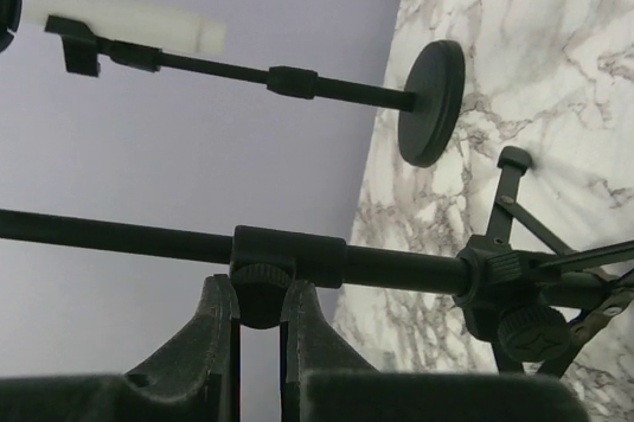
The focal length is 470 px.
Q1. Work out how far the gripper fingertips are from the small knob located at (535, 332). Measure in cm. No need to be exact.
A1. 9

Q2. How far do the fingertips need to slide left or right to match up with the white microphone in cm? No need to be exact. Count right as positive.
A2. -11

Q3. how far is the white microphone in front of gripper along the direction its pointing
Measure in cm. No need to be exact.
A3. 25

